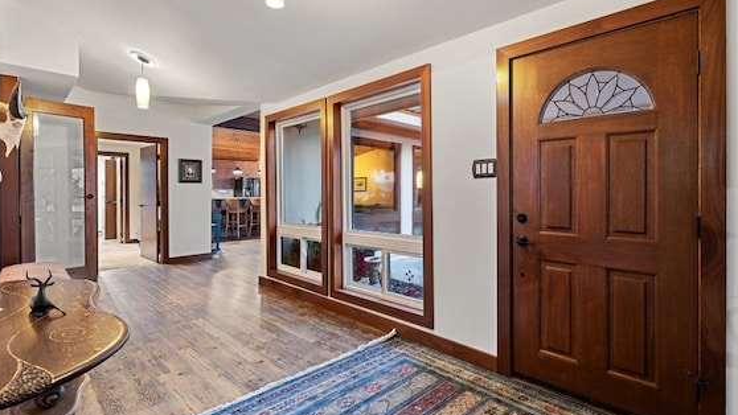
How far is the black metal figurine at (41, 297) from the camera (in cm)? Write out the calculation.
Edge pixels: (49, 270), (54, 311)
Real size: about 14.2 cm
Size in pixels = sqrt((54 - 49)^2 + (311 - 270)^2) = 41 px
Focal length: about 380 px
Distance from the camera = focal length * real size / size in pixels = 380 * 14.2 / 41 = 131.6 cm
